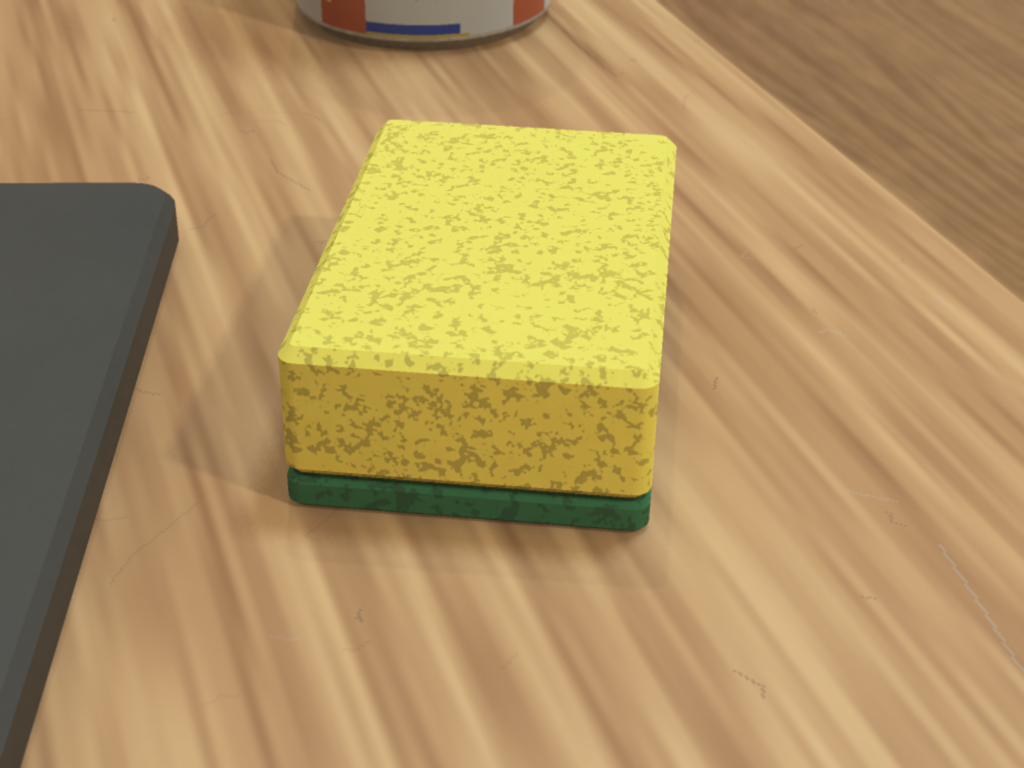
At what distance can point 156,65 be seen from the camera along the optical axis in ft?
1.422

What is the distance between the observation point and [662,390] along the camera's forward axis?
11.94 inches

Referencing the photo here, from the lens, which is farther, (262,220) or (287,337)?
(262,220)

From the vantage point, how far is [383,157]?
1.035 ft

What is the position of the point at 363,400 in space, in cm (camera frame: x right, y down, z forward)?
(-2.3, 0.3, 25.8)

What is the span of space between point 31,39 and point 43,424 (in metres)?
0.212

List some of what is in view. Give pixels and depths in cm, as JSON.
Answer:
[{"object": "sponge", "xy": [486, 329], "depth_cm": 26.2}]

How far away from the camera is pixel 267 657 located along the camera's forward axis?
0.790 ft

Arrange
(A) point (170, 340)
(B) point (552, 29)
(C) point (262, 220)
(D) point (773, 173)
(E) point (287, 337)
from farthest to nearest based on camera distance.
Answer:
(B) point (552, 29), (D) point (773, 173), (C) point (262, 220), (A) point (170, 340), (E) point (287, 337)

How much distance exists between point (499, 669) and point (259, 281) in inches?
4.94

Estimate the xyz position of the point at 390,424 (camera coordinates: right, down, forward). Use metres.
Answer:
(-0.019, 0.006, 0.260)

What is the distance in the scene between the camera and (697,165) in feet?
1.265

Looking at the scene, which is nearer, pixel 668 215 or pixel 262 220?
pixel 668 215

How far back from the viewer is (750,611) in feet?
0.823

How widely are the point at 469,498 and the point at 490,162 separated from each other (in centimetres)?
7.8

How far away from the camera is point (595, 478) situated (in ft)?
0.857

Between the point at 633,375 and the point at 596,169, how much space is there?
0.237 ft

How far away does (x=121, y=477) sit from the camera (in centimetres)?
27.8
